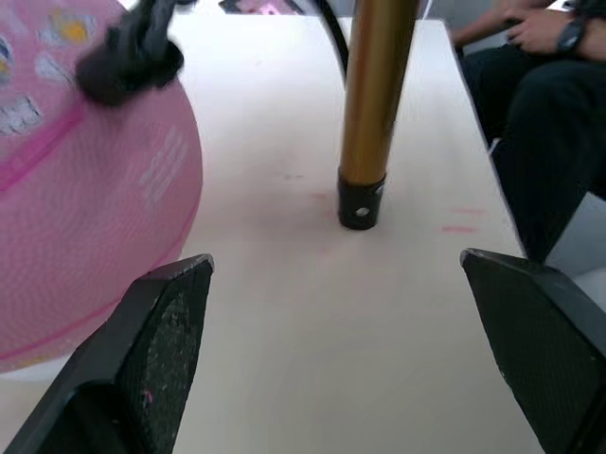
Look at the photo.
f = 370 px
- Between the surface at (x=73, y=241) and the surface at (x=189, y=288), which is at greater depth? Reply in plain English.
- For the surface at (x=73, y=241) versus the surface at (x=189, y=288), the deeper object is the surface at (x=73, y=241).
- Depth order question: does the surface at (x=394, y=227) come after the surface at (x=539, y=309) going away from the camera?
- Yep
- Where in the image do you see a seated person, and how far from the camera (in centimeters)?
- (x=539, y=104), 64.7 centimeters
